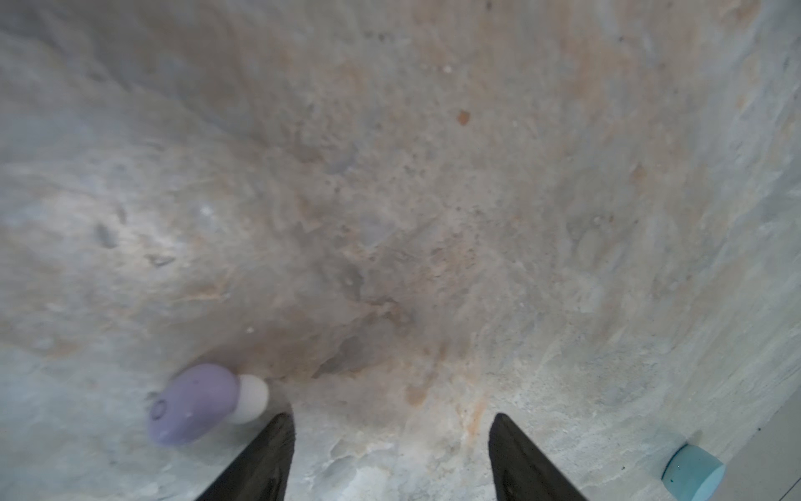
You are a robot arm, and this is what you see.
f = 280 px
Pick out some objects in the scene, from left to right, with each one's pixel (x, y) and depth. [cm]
- purple toy eggplant: [203, 396], 7.2 cm
- teal cylinder: [693, 474], 26.1 cm

